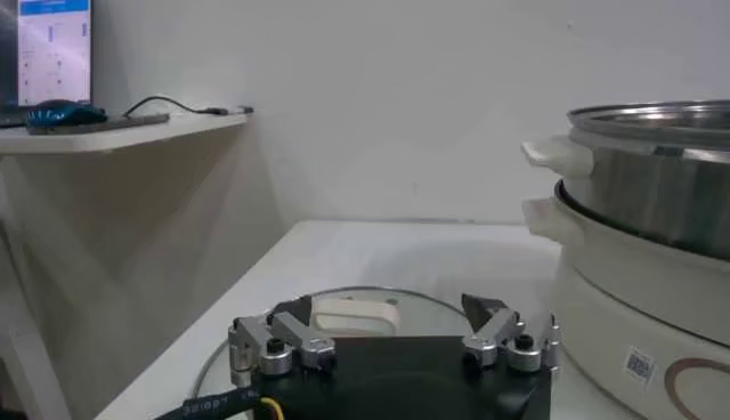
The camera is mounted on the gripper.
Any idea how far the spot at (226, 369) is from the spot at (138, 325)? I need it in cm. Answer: 73.6 centimetres
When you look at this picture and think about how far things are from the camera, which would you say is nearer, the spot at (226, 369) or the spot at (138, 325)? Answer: The spot at (226, 369)
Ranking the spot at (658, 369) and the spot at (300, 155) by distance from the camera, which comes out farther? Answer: The spot at (300, 155)
